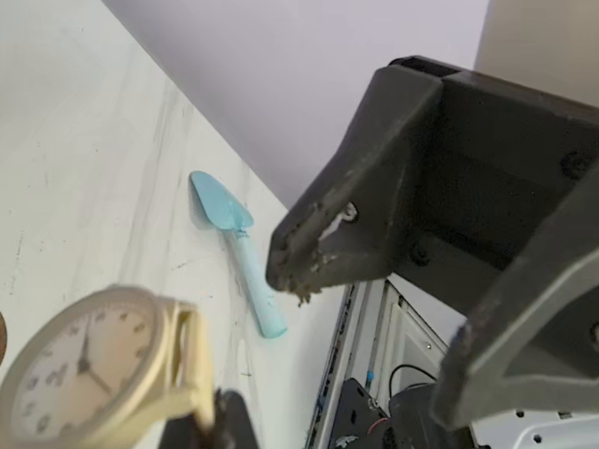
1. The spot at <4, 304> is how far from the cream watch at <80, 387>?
35.2cm
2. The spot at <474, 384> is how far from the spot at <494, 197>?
7.6cm
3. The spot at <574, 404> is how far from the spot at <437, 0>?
56.2cm
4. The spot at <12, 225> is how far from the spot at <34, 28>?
24.6cm
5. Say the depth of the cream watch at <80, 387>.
8.2cm
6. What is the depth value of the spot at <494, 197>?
17.3cm
